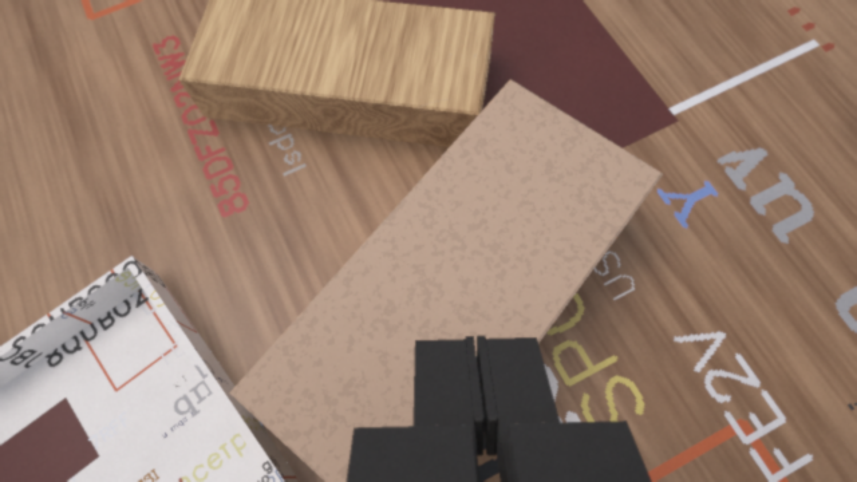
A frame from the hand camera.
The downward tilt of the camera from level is 68°.
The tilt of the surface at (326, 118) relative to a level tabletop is 90°.
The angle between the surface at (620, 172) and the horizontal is 0°.
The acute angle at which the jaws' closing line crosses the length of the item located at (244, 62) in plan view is 10°.
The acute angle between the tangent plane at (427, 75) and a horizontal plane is 0°.
